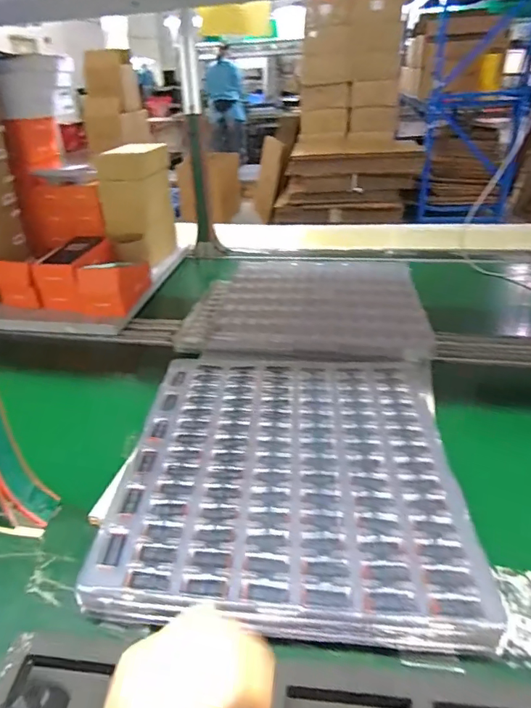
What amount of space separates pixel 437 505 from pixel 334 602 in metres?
0.16

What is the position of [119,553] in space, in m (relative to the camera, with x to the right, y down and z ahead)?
(-0.153, 0.202, 0.486)

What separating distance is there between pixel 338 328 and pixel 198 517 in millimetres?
447

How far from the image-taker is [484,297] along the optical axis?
148.6 cm

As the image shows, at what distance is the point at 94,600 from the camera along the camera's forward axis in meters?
0.45

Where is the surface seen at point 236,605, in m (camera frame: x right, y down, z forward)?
(-0.029, 0.228, 0.447)

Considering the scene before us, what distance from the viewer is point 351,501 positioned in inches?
21.32

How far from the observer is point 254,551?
491mm

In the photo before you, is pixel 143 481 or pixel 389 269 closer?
pixel 143 481

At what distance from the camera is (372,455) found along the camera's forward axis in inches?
23.67

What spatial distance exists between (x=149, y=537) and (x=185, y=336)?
0.45 m

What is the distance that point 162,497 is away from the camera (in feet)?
1.79

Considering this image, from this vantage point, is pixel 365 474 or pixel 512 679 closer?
pixel 512 679

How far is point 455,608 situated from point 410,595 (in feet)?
0.12

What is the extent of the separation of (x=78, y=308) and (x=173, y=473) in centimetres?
59.3

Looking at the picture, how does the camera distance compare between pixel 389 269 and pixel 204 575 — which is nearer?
pixel 204 575

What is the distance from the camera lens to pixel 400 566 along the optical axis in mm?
484

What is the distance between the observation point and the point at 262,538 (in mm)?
503

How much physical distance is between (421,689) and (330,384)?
0.38m

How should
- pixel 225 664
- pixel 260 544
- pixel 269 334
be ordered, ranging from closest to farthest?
pixel 225 664, pixel 260 544, pixel 269 334

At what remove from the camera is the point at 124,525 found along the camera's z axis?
513mm

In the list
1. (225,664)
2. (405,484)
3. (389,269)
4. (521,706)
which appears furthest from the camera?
(389,269)

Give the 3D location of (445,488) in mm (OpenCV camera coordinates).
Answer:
(200, 149, 558)
